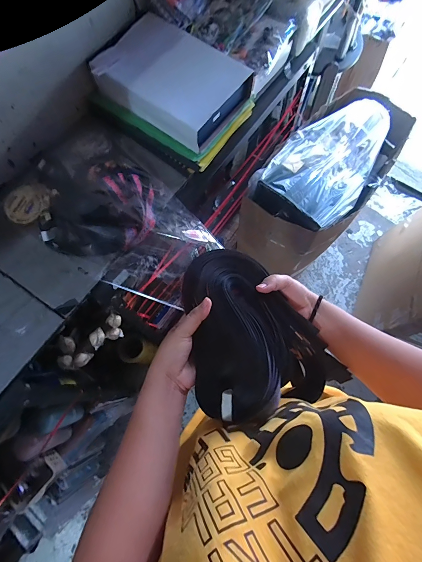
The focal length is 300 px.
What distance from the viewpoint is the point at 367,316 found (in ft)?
3.788

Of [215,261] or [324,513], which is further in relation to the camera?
[215,261]

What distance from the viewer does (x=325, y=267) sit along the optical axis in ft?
4.703

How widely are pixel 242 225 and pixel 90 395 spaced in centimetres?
71.4

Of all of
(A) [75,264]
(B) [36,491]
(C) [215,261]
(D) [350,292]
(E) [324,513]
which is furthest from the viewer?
(D) [350,292]

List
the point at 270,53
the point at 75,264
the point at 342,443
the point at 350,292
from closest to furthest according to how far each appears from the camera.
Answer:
the point at 342,443 → the point at 75,264 → the point at 270,53 → the point at 350,292

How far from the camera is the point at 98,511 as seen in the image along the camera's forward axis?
0.943 ft

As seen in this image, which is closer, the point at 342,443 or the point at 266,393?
the point at 342,443

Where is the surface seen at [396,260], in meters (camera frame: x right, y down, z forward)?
(0.723, -0.078, 1.139)

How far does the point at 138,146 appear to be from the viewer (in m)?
0.685

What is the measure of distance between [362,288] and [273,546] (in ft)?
4.438

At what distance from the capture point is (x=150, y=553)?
27.4 cm

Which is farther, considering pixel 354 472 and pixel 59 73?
pixel 59 73

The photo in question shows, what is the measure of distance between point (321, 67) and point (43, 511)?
1.781 meters

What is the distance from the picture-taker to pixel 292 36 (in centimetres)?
73.6

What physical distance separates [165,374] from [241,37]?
0.771 meters

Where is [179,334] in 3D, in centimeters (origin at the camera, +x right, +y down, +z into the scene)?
(-4.0, 6.8, 37.6)

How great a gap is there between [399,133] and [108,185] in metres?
0.998

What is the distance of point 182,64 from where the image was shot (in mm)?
676

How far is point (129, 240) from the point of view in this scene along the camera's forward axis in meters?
0.594

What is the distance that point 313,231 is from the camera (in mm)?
825

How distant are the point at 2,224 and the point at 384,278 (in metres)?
1.235

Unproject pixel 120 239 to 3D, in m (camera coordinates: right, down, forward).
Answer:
(-0.176, -0.080, 0.583)
